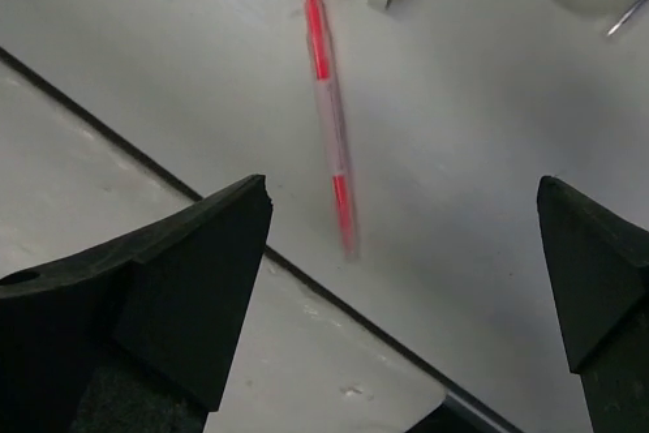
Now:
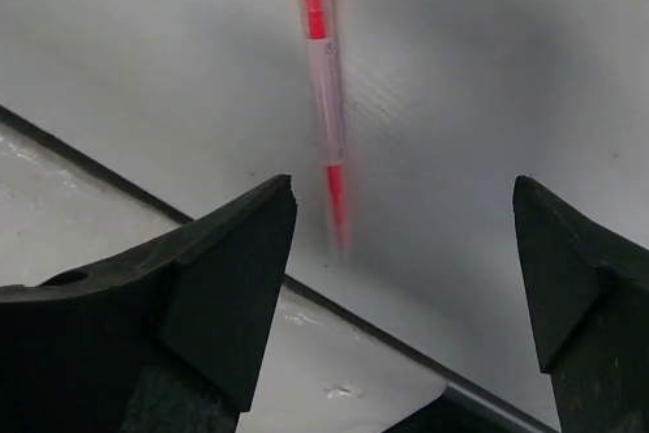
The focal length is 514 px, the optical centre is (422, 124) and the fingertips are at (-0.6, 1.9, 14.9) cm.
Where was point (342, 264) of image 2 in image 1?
[350, 265]
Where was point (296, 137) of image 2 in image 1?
[311, 153]
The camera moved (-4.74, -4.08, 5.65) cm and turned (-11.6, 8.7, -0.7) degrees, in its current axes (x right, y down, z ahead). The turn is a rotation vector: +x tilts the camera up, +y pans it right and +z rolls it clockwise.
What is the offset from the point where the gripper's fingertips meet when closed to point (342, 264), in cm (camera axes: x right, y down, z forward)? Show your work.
Match in image 1: (350, 265)
Lens distortion: small
Without the rotation = (350, 265) rotated by (11.6, -8.7, 0.7) degrees = (271, 159)
Disparity in y = 159 − 264 = -105 px
Pixels from centre = 159 − 124 = 35 px
Depth = (focal length × move down − pixels from centre × move ahead) / disparity = (514 × (-4.08) − 35 × 5.65) / (-105) = (-2097.12 − 197.75) / (-105) = -2294.87 / (-105) = 21.9 cm
Right of the camera = (x − centre x) × depth / focal length = (342 − 422) × 21.9 / 514 = -3.4 cm
Down from the camera = (y − centre y) × depth / focal length = (264 − 124) × 21.9 / 514 = 6.0 cm
Offset = (right, down, depth) − fingertips = (-3.4, 6.0, 21.9) − (-0.6, 1.9, 14.9) = (-2.8, 4.1, 7.0) cm
Between the fingers? no
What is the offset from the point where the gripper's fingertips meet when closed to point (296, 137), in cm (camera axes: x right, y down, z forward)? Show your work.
Match in image 1: (311, 153)
Lens distortion: small
Without the rotation = (311, 153) rotated by (11.6, -8.7, 0.7) degrees = (224, 45)
Disparity in y = 45 − 137 = -92 px
Pixels from centre = 45 − 124 = -79 px
Depth = (focal length × move down − pixels from centre × move ahead) / disparity = (514 × (-4.08) − (-79) × 5.65) / (-92) = (-2097.12 − (-446.35)) / (-92) = -1650.77 / (-92) = 17.9 cm
Right of the camera = (x − centre x) × depth / focal length = (296 − 422) × 17.9 / 514 = -4.4 cm
Down from the camera = (y − centre y) × depth / focal length = (137 − 124) × 17.9 / 514 = 0.5 cm
Offset = (right, down, depth) − fingertips = (-4.4, 0.5, 17.9) − (-0.6, 1.9, 14.9) = (-3.8, -1.4, 3.0) cm
Between the fingers? no
